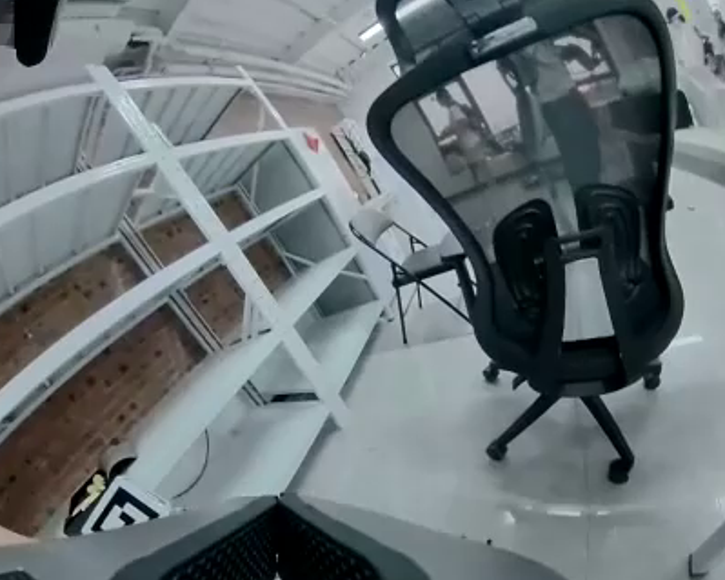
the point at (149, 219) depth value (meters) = 1.26
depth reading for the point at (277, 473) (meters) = 0.85
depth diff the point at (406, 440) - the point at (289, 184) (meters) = -0.89
